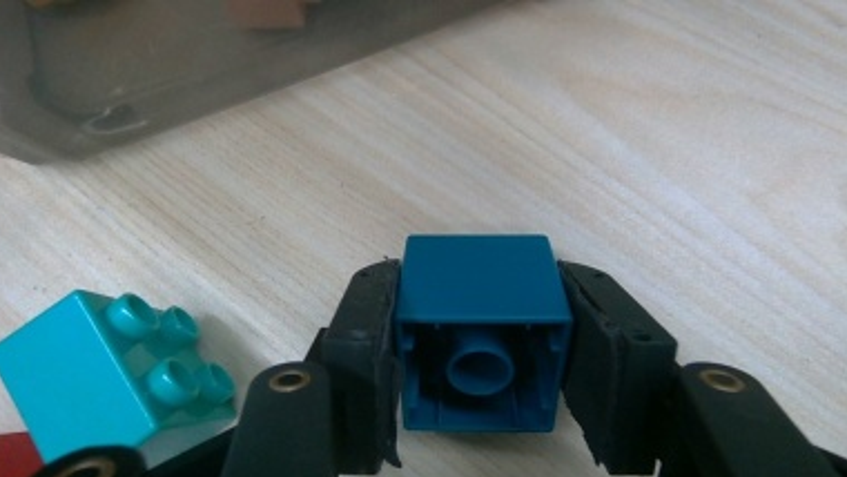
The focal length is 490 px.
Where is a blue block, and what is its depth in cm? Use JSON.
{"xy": [484, 313], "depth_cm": 8.1}
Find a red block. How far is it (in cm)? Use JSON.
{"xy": [1, 458], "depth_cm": 9.7}
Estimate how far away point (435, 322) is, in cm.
8.1
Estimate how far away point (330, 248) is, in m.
0.12
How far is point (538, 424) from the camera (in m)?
0.09
